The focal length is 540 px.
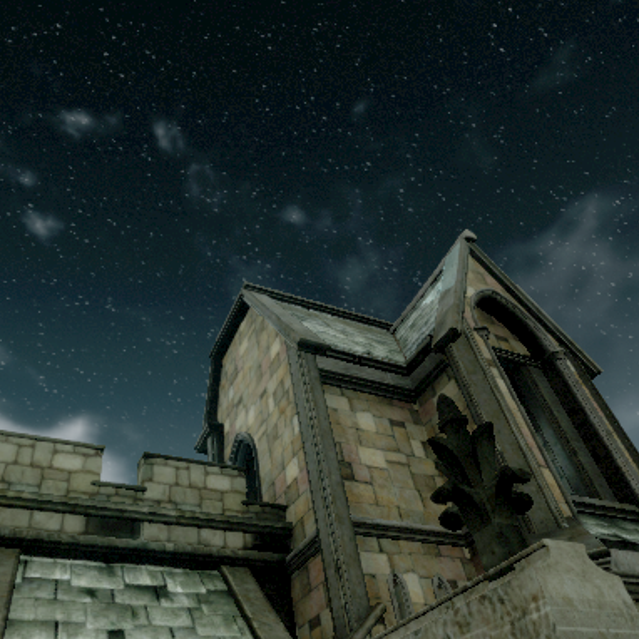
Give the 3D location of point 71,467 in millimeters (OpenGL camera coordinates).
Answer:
(-4672, -2803, -9297)

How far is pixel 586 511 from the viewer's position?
33.0 ft

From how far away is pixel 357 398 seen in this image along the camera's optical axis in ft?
39.0

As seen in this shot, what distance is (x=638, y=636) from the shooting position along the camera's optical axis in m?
1.87

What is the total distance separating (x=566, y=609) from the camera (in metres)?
1.80

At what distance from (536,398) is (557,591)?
11866mm

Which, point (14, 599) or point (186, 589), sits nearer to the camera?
point (14, 599)

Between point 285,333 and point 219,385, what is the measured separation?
585 cm

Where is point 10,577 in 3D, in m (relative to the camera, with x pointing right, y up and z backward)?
(-4.60, -3.86, -7.07)

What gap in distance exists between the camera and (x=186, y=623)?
7.44m

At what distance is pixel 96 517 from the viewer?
884cm

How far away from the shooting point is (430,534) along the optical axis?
9.86 m

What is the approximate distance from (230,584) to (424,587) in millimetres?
3382

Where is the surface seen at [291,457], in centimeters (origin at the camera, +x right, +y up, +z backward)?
(-63, -307, -1140)

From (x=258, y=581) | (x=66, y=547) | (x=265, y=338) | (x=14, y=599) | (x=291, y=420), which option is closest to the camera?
(x=14, y=599)

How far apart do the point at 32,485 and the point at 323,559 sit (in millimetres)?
5296

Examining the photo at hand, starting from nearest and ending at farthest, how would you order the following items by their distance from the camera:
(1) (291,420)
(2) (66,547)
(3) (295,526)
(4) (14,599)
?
(4) (14,599)
(2) (66,547)
(3) (295,526)
(1) (291,420)

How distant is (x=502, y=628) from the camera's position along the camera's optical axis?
190 cm

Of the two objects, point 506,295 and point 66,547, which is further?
point 506,295

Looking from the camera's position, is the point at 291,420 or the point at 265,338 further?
the point at 265,338

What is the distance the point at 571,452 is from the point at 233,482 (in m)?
7.21

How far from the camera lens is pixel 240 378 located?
15775mm

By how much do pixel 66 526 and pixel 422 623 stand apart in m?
8.10
